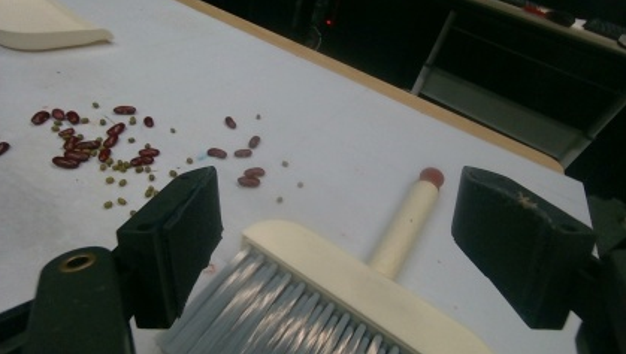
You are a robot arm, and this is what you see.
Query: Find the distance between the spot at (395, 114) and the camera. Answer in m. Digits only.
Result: 0.412
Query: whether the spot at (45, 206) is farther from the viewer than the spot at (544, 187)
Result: No.
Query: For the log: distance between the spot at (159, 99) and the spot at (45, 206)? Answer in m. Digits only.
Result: 0.150
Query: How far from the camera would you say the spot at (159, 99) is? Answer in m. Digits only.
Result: 0.315
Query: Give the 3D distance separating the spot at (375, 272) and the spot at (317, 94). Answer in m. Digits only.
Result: 0.259
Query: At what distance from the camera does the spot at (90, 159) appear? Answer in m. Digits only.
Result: 0.235
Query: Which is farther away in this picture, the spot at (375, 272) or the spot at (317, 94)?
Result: spot at (317, 94)
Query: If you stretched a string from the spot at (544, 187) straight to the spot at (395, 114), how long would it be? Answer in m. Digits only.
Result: 0.187
